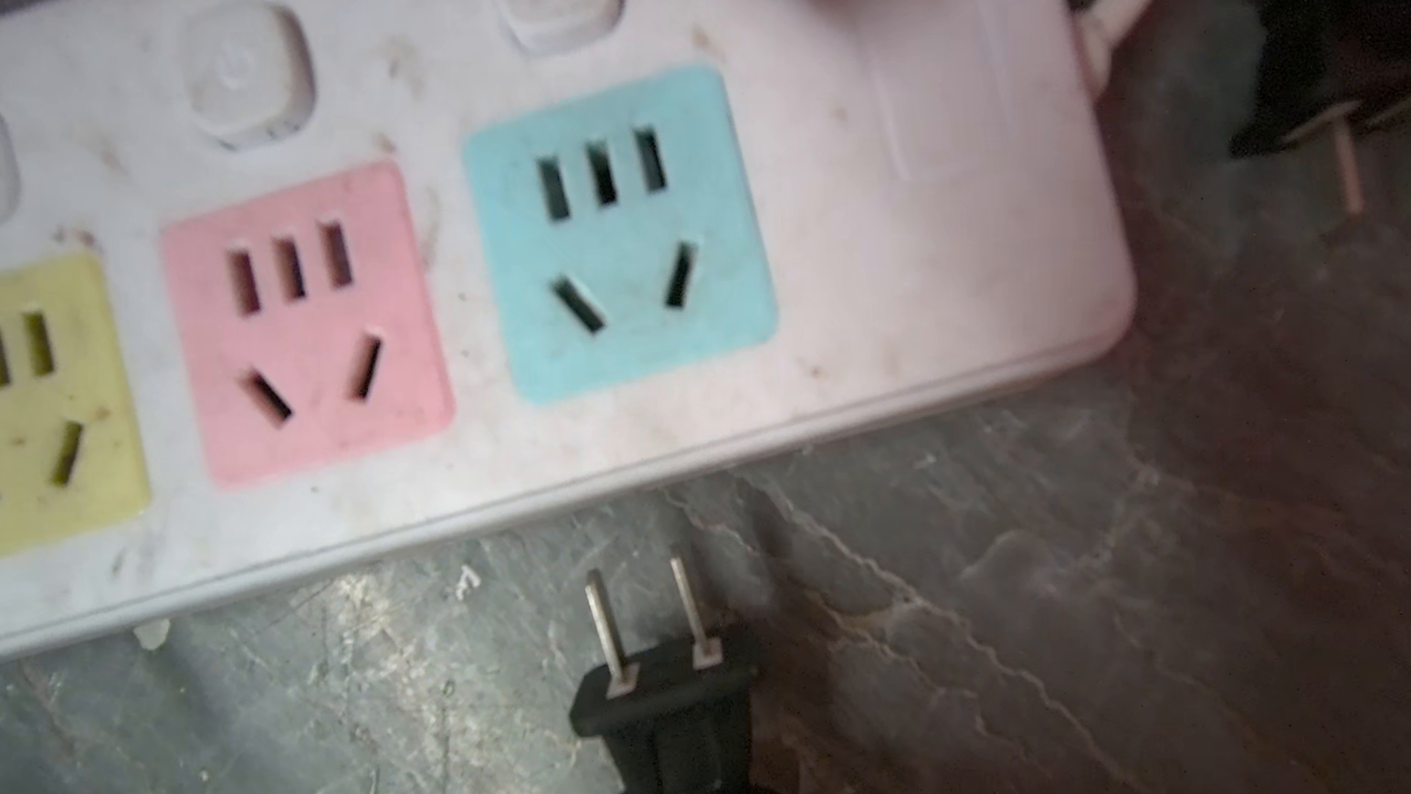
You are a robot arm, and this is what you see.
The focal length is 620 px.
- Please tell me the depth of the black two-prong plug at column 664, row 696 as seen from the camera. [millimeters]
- About 82 mm from the camera.
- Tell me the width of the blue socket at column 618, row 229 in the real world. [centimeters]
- Somewhere near 3.4 cm.
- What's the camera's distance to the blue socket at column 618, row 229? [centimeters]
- Somewhere near 7.8 cm.
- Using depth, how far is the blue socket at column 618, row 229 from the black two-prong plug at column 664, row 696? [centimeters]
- Close to 5.7 cm.
